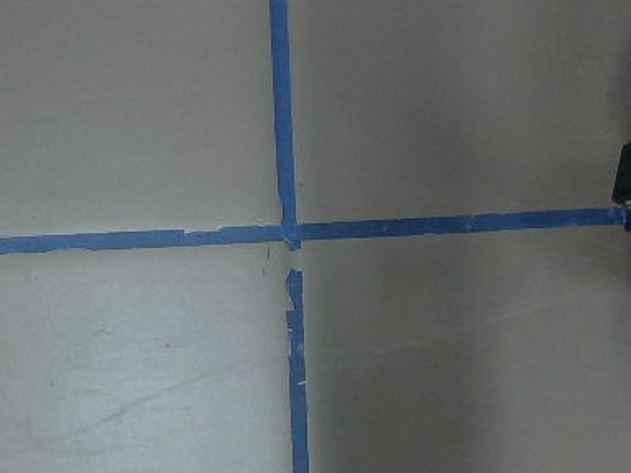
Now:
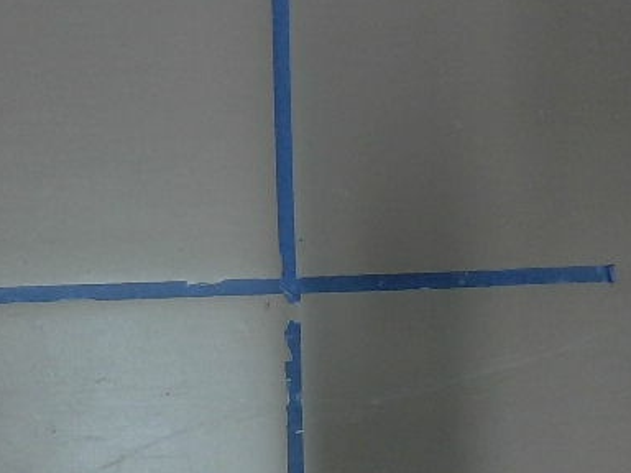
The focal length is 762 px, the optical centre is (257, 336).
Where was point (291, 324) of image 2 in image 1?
[292, 272]
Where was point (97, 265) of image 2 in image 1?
[92, 213]
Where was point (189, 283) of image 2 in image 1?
[187, 231]
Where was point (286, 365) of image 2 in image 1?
[288, 315]
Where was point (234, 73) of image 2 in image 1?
[229, 9]
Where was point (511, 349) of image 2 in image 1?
[520, 295]
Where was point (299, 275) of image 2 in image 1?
[300, 221]
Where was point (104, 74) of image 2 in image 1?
[95, 13]
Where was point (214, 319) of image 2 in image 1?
[213, 268]
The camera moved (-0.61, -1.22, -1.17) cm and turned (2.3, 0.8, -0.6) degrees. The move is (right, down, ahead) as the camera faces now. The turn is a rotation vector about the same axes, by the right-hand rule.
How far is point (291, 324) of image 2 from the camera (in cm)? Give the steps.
Same point in image 1: (292, 272)
Lens distortion: small
With the camera's turn undone = (292, 272) rotated by (-2.3, -0.8, 0.6) degrees = (282, 303)
Shift in y = 303 − 324 = -21 px
Pixels from centre = 303 − 336 = -33 px
Depth = (focal length × move down − pixels from centre × move ahead) ÷ shift = (762 × (-1.22) − (-33) × (-1.17)) ÷ (-21) = (-929.64 − 38.61) ÷ (-21) = -968.25 ÷ (-21) = 46.1 cm
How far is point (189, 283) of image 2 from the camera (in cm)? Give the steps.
Same point in image 1: (187, 231)
Lens distortion: small
With the camera's turn undone = (187, 231) rotated by (-2.3, -0.8, 0.6) degrees = (178, 261)
Shift in y = 261 − 283 = -22 px
Pixels from centre = 261 − 336 = -75 px
Depth = (focal length × move down − pixels from centre × move ahead) ÷ shift = (762 × (-1.22) − (-75) × (-1.17)) ÷ (-22) = (-929.64 − 87.75) ÷ (-22) = -1017.39 ÷ (-22) = 46.2 cm
